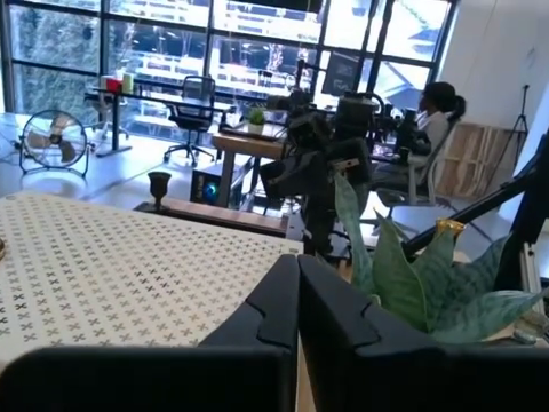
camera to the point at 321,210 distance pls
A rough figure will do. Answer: 69 cm.
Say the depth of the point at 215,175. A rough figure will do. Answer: 258 cm.
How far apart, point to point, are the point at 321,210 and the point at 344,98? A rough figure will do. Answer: 20 cm.
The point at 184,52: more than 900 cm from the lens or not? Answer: No.
